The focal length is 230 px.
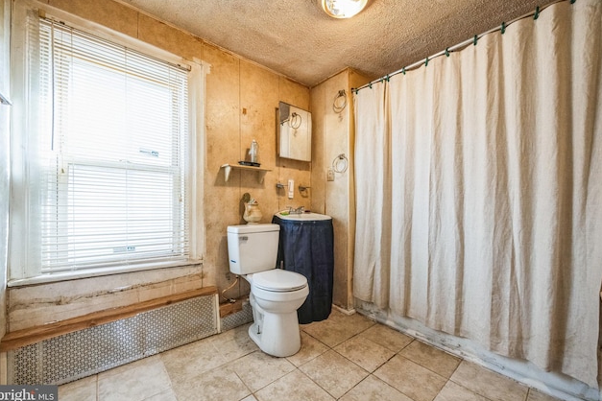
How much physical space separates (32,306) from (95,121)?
1.11 meters

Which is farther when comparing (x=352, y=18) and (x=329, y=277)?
(x=329, y=277)

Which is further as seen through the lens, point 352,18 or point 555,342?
point 352,18

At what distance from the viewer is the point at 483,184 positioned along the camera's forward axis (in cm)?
141

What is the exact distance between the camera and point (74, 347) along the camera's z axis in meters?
1.29

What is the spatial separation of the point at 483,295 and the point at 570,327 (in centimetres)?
35

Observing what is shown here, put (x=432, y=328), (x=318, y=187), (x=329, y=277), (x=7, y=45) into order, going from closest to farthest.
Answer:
(x=7, y=45) → (x=432, y=328) → (x=329, y=277) → (x=318, y=187)

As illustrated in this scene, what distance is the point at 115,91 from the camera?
151 cm

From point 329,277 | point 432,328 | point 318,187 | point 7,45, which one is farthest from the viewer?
point 318,187

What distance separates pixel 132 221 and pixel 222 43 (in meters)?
1.55

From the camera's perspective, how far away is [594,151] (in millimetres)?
1110

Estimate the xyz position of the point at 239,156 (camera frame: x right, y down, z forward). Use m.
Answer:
(-0.55, -0.39, 2.04)

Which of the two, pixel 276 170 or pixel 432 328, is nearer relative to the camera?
pixel 432 328

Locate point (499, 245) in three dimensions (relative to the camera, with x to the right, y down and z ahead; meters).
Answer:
(1.16, 0.26, 1.36)

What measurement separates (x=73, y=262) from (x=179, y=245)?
23.0 inches

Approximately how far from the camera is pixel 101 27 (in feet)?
4.71

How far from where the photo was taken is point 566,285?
3.89 feet

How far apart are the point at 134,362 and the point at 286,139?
2.05 m

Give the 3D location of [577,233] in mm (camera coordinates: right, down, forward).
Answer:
(1366, 163, 1155)

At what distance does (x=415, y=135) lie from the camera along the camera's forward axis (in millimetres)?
1751

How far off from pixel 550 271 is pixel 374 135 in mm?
1393

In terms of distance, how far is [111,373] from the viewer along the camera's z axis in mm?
1357

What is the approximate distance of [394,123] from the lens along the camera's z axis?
188 centimetres
